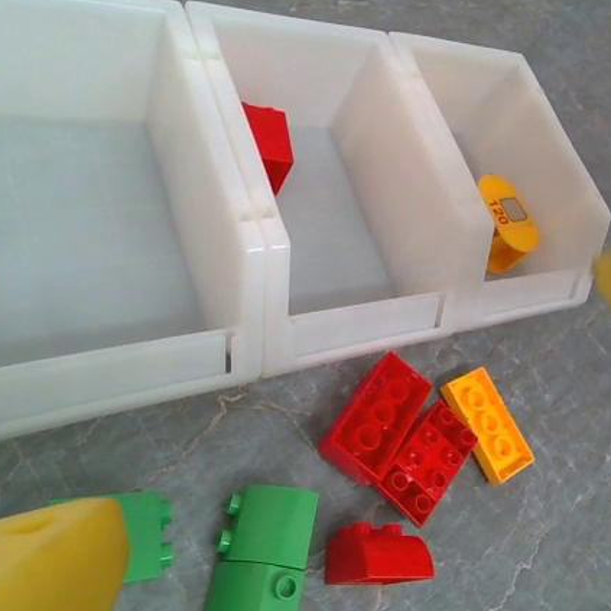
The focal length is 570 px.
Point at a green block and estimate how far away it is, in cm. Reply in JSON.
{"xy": [263, 566], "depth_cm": 23.0}
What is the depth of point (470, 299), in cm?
32.3
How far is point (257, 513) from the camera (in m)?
0.242
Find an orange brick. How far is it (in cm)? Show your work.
Position in the image: (487, 425)
Edge pixels: (459, 377), (515, 475)
Apparent size = sqrt((515 - 459)^2 + (475 - 377)^2) = 113 px
Actual size: about 6.5 cm
Depth = focal length * actual size / apparent size = 570 * 6.5 / 113 = 32.8 cm
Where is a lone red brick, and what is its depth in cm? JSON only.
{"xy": [270, 140], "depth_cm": 32.0}
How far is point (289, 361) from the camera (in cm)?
26.8
